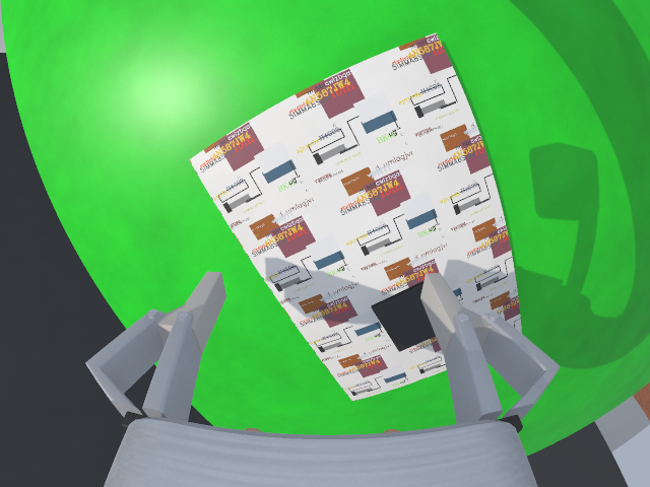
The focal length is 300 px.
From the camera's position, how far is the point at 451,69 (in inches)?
5.05

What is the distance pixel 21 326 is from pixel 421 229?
21.03 inches

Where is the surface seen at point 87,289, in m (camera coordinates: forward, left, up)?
(0.422, 0.434, -0.085)

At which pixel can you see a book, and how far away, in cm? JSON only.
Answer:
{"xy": [368, 208], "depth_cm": 16.2}

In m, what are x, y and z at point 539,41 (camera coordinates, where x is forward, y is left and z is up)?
(0.122, -0.135, 0.126)

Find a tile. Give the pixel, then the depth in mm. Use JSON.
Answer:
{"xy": [404, 318], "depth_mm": 188}

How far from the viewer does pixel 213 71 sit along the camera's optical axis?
14.3 cm

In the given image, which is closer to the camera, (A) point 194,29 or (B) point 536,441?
(A) point 194,29

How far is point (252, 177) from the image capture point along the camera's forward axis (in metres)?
0.157

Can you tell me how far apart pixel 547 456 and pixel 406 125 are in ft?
8.104

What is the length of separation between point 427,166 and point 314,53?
0.286 feet

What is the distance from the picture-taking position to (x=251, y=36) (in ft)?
0.442

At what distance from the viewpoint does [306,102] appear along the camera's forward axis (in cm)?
14.0

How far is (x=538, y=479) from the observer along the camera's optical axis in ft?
3.902

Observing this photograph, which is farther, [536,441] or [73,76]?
[536,441]

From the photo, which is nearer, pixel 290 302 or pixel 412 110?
pixel 412 110

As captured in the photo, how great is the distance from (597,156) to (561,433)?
43.8cm

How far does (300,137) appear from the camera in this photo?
14.8 centimetres

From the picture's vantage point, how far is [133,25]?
127 millimetres
